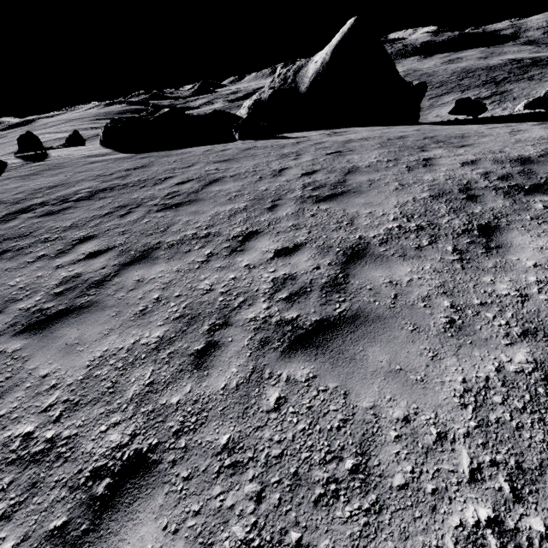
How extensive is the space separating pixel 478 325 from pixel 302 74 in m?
22.6

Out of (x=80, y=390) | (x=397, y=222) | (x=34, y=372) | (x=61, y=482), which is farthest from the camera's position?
(x=397, y=222)

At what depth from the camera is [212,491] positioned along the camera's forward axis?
220cm

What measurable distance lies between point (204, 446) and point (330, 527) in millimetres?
1184

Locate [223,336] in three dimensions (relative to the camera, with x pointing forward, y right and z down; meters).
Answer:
(3.49, -0.64, 0.79)

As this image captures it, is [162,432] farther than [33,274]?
No

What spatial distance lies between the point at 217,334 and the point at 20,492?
219 cm

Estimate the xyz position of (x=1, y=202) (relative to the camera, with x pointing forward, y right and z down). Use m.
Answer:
(9.98, -9.93, -2.60)

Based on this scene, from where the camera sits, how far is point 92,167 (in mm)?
12711

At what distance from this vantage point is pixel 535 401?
7.77ft

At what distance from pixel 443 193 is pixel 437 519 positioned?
5785 mm

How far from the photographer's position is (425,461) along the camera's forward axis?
2143 millimetres

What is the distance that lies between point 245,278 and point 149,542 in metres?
3.07

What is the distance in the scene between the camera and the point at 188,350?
338cm

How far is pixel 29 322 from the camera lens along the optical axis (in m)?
4.31

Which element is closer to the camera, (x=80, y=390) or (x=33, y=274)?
(x=80, y=390)

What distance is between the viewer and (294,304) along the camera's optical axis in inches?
148

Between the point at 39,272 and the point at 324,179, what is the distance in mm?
6902

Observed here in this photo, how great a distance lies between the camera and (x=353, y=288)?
3.83 metres

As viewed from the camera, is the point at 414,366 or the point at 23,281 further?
the point at 23,281

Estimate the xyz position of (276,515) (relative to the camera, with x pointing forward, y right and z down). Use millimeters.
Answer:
(2023, 16, 1780)

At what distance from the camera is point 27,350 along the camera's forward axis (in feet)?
12.5

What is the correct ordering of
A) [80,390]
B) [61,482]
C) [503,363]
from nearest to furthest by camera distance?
[61,482]
[503,363]
[80,390]
